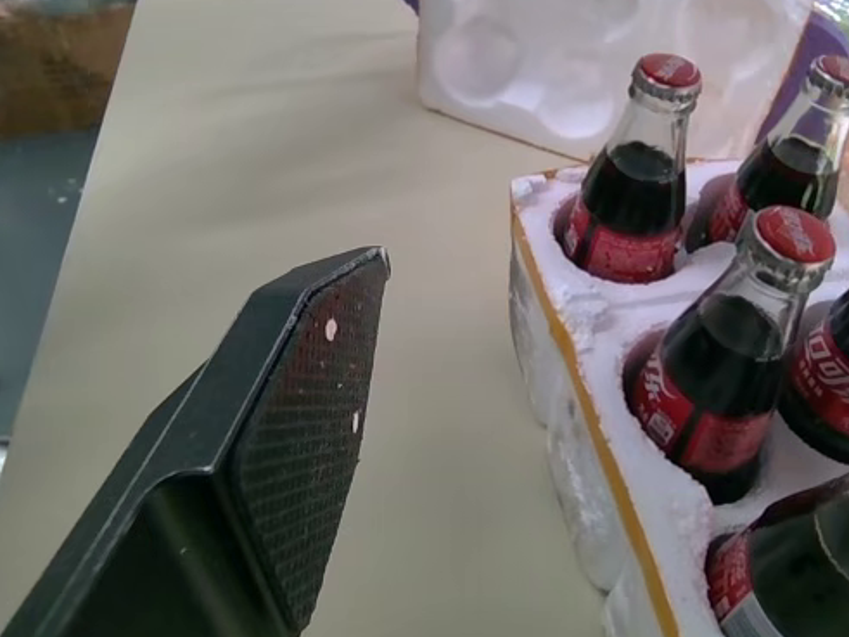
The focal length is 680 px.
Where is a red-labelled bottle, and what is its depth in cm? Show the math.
Position in the image: (623, 232)
Edges: (610, 280), (666, 55)
Apparent size = sqrt((666 - 610)**2 + (280 - 55)**2) = 232 px
Actual size ~ 9.9 cm
Distance = focal length * actual size / apparent size = 680 * 9.9 / 232 = 29.0 cm
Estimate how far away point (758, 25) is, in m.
0.419
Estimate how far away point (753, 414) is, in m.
0.237
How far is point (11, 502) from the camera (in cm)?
30.5
